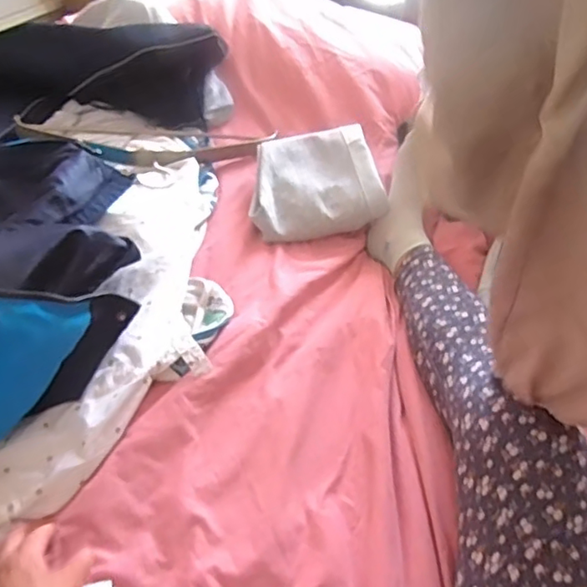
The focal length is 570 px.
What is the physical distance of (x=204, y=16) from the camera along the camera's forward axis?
120.8 centimetres

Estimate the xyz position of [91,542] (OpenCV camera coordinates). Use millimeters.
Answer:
(-192, 237, 579)

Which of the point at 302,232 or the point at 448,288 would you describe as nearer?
the point at 448,288

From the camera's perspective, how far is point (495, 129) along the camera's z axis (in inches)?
13.20

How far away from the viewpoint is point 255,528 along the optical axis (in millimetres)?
591

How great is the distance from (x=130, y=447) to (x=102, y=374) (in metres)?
0.091

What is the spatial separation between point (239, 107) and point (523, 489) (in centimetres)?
88.2

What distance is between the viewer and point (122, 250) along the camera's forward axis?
2.300 feet

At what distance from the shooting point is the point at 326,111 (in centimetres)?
108.3

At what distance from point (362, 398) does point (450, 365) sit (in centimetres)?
11.2

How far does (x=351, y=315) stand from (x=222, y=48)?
2.101 ft

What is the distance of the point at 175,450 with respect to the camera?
2.105ft

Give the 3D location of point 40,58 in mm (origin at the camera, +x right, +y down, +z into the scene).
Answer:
(-446, -417, 1024)

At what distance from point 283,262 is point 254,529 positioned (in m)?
0.384

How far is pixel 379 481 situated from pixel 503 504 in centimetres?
14.2

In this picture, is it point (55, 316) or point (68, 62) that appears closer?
point (55, 316)

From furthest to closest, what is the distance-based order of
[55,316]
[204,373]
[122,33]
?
[122,33] > [204,373] > [55,316]

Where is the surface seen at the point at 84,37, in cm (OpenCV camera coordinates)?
(-36.8, -45.3, 101.6)

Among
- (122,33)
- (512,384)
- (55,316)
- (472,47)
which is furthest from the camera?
(122,33)

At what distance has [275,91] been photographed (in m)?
1.125

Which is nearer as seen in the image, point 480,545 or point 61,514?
point 480,545

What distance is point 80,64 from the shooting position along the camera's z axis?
1.037 meters

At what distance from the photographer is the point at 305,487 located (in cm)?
63.0
